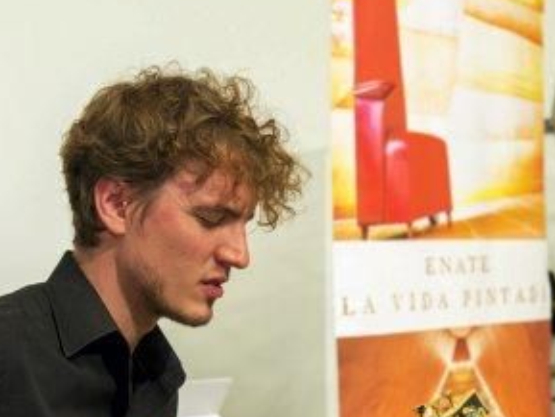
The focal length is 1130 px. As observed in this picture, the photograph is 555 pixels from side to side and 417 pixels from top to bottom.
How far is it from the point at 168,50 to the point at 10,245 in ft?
2.64

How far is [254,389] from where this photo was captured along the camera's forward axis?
11.5 feet

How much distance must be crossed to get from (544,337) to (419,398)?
547mm

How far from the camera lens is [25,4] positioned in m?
3.45

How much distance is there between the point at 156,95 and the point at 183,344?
181 cm

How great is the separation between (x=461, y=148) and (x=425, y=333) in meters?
0.50

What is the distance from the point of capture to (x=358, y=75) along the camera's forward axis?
9.00ft

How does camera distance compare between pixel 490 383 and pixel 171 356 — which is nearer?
pixel 171 356

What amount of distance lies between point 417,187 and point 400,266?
0.67 feet

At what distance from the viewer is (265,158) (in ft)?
5.80

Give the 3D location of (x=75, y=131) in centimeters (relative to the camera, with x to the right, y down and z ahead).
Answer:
(-32, -12, 177)

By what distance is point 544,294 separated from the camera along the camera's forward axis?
127 inches

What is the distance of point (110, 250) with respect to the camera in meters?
1.71

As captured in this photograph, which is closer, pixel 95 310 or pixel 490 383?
pixel 95 310

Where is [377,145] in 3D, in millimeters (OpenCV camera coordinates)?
(241, -153, 2776)

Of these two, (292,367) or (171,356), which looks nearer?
(171,356)

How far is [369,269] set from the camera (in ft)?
9.13

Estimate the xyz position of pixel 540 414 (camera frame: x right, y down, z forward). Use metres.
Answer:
(0.74, 0.58, 3.22)

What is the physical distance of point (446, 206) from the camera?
2.94 meters

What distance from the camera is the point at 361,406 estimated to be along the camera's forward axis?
2.76m

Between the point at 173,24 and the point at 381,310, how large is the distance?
134 centimetres
